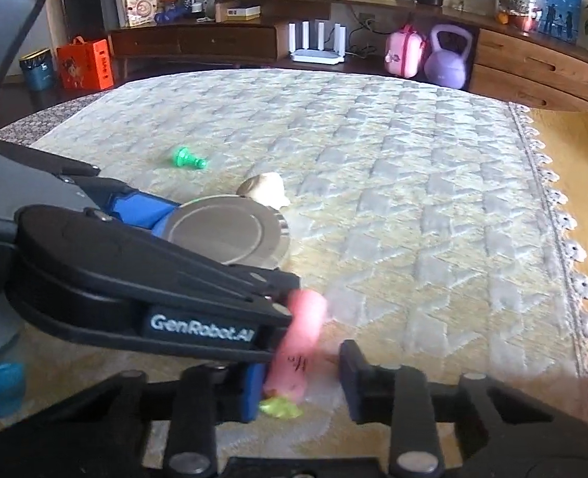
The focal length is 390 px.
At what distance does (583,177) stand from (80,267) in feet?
1.306

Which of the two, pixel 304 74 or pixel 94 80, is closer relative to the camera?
pixel 304 74

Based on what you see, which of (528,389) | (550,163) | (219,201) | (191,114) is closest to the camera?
(528,389)

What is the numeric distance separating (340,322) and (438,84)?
145.7 centimetres

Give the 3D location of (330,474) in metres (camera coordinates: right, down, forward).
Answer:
(0.006, 0.037, 0.053)

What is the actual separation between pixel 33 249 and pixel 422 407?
90 millimetres

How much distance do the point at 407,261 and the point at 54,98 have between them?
8.509 feet

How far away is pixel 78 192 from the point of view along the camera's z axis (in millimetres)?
128

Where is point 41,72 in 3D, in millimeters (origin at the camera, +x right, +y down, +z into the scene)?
(-1833, -1231, 2188)

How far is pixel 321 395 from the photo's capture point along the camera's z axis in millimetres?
153

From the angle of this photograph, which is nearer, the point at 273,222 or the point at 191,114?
the point at 273,222

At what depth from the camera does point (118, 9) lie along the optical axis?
6.022 feet

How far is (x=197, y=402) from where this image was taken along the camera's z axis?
2.93 inches

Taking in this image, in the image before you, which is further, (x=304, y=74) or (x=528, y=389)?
(x=304, y=74)

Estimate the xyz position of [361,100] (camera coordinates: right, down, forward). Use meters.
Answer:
(0.072, -0.149, 0.396)

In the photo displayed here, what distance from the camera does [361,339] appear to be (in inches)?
6.85

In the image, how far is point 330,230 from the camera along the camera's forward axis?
234mm

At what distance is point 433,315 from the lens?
7.20 inches

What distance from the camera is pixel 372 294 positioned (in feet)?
0.639

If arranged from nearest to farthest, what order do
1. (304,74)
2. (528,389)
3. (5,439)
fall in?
(5,439) → (528,389) → (304,74)

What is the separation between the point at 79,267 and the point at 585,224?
32.1cm

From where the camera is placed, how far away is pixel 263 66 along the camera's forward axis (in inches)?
65.77

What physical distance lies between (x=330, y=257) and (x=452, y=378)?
95 millimetres
